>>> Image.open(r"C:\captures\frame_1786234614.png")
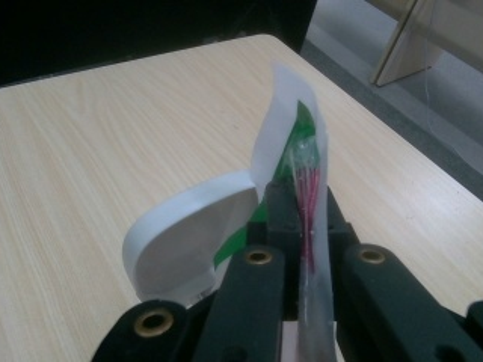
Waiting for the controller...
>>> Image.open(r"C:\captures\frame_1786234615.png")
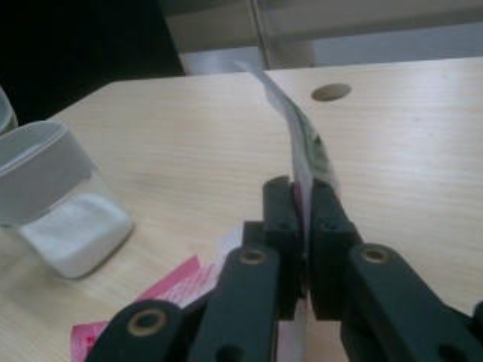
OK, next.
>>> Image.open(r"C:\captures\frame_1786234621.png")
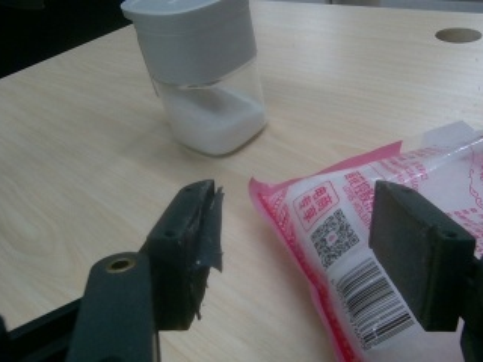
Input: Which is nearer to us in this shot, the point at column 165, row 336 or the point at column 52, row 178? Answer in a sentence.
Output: The point at column 165, row 336 is the nearer one.
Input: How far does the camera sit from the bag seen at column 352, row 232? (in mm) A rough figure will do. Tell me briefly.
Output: Looks like 138mm.
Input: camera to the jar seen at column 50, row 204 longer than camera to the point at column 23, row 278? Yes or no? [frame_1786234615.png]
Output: No.
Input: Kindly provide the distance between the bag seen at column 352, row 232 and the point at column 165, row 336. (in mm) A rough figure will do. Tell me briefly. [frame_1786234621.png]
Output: Looks like 111mm.
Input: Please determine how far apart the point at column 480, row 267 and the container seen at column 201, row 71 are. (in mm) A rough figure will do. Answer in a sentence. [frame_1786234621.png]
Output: I'd say 207mm.
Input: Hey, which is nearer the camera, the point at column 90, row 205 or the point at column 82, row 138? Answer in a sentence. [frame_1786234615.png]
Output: The point at column 90, row 205 is the nearer one.
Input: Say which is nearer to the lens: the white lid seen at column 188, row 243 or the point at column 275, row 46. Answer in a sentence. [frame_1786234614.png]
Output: The white lid seen at column 188, row 243 is closer to the camera.
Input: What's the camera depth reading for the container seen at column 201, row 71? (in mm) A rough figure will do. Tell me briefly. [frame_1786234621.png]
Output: Roughly 231mm.
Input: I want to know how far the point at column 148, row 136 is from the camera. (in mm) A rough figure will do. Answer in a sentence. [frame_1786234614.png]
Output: It's about 393mm away.
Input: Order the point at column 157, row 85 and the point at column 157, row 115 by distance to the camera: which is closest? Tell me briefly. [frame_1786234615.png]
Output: Looks like the point at column 157, row 115.
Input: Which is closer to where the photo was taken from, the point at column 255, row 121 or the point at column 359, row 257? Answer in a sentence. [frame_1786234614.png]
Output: The nearer one is the point at column 359, row 257.
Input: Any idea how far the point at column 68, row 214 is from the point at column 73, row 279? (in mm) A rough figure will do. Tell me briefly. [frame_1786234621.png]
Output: ~66mm
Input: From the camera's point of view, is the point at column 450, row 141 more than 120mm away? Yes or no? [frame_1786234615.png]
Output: Yes.
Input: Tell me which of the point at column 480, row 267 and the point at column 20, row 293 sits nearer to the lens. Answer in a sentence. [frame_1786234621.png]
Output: I'd say the point at column 480, row 267.
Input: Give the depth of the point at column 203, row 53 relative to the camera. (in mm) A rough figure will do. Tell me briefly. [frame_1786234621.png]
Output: 223mm or so.
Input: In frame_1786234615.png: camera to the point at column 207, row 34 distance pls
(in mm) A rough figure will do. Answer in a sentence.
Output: That's 1923mm.
